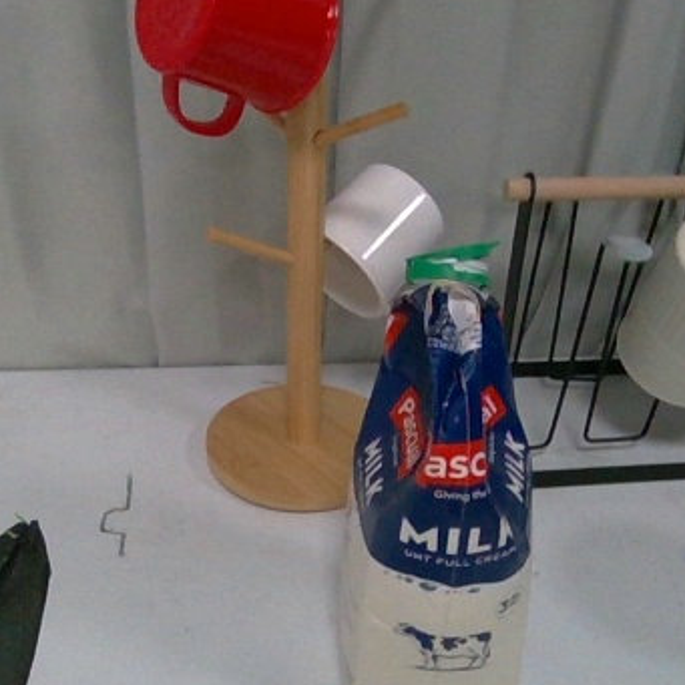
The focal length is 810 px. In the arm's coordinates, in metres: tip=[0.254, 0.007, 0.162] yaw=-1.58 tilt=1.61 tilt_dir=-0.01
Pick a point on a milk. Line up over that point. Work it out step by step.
Milk: pixel (438, 533)
Going straight down, the gripper lands: below the image
Gap right in the image ~ 0.045 m
Gap up in the image ~ 0.132 m
Image right, in the arm's axes = (cos(yaw), sin(yaw)) = (cos(-1.58), sin(-1.58)) = (-0.009, -1.000)
Image up, in the arm's axes = (-sin(yaw), cos(yaw)) = (1.000, -0.009)
Move = gap right * image right + gap up * image up = 0.045 * (-0.009, -1.000) + 0.132 * (1.000, -0.009) = (0.132, -0.046) m
Target = tip + move = (0.254, 0.007) + (0.132, -0.046) = (0.386, -0.039) m
Distance to move = sqrt(0.132**2 + (-0.046)**2) = 0.140 m
Lined up already (within 0.02 m)? 0.140 >= 0.02, so no
